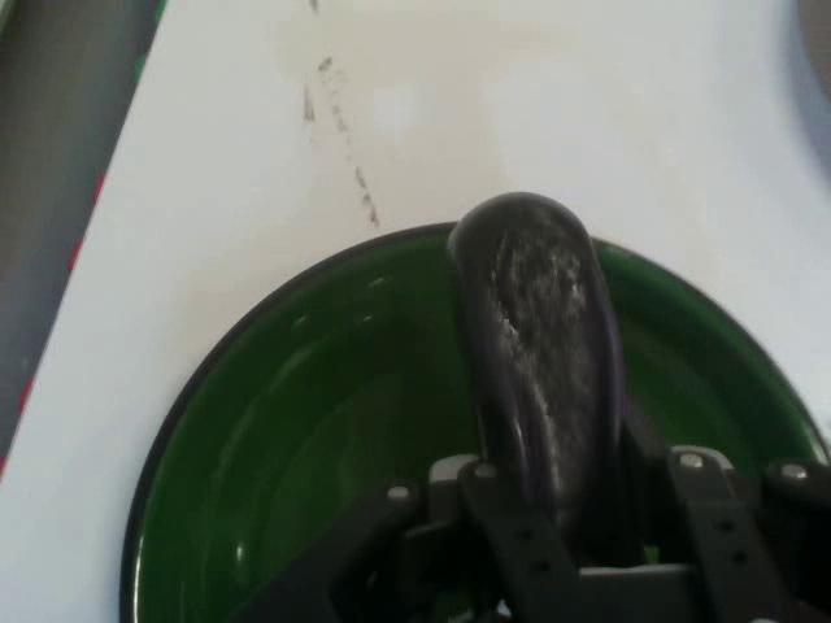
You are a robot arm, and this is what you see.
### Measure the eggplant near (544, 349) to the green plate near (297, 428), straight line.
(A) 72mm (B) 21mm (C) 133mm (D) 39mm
C

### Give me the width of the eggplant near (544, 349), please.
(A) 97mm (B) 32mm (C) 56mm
B

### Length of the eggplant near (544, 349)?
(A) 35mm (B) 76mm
B

